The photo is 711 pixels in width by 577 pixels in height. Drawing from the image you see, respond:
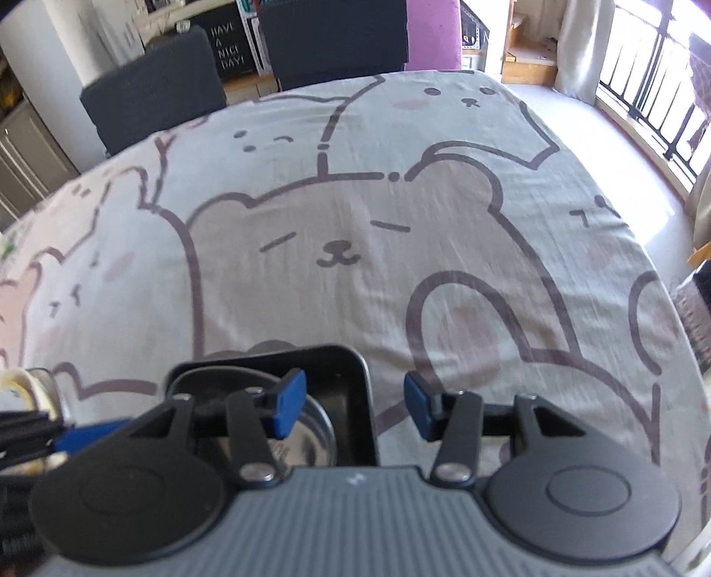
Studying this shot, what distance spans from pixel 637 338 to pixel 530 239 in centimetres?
13.9

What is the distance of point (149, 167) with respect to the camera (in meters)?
0.388

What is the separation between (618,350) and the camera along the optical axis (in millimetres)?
212

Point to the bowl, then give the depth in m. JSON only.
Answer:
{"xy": [313, 437], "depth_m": 0.204}

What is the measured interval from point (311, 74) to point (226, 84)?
1.213m

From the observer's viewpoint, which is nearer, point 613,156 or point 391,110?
point 391,110

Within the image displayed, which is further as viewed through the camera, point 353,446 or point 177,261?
point 177,261

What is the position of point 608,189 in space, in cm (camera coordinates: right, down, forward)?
(131.3, -58.3, 126.6)

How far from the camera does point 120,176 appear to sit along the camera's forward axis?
39.5 cm

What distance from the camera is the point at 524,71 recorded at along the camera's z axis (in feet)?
5.606

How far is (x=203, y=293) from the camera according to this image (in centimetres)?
27.8

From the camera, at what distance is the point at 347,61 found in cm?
75.1

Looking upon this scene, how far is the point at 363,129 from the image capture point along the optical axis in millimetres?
365

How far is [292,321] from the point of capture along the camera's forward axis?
257mm

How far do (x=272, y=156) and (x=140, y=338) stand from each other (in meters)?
0.252

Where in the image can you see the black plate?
(362,400)

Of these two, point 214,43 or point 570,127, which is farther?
point 570,127

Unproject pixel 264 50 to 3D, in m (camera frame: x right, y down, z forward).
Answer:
(-0.516, -1.422, 1.421)

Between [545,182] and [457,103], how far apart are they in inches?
7.04
